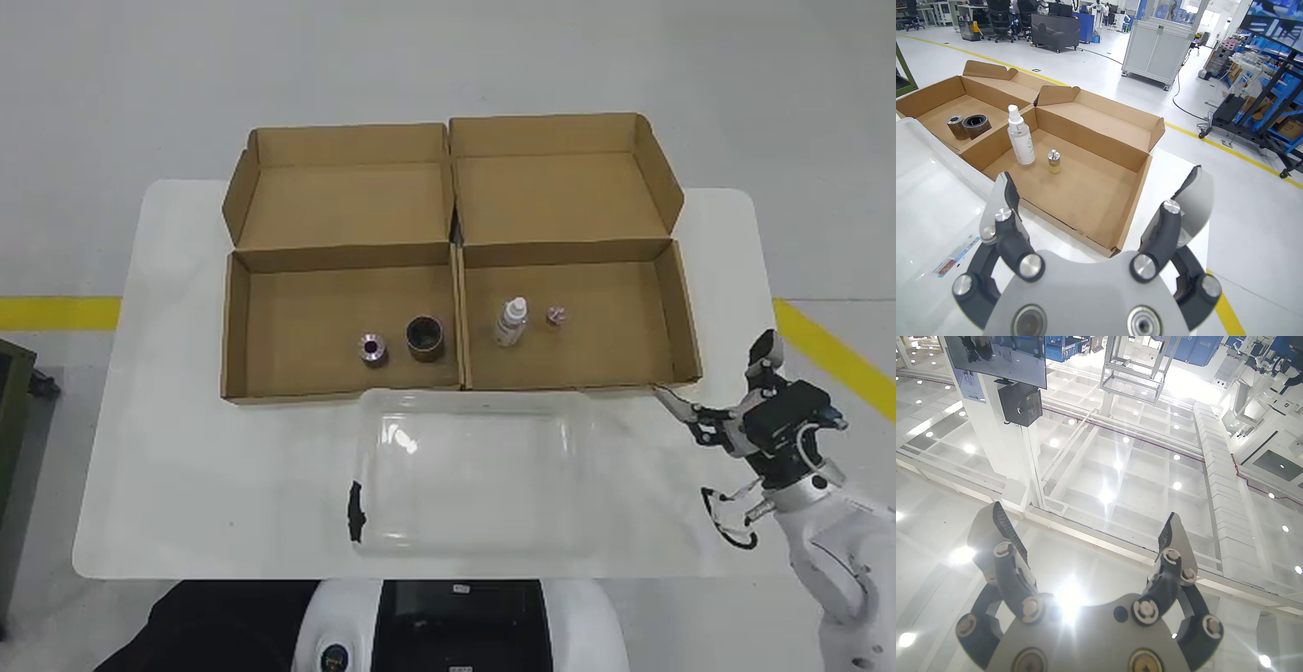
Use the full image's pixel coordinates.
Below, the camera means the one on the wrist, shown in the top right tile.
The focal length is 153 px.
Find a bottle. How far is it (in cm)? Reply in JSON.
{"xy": [1020, 140], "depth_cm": 30.0}
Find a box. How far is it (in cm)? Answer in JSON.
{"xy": [1136, 191], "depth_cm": 27.7}
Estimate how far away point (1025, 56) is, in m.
2.742
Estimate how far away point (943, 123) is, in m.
0.411
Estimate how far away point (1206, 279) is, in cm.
6.4
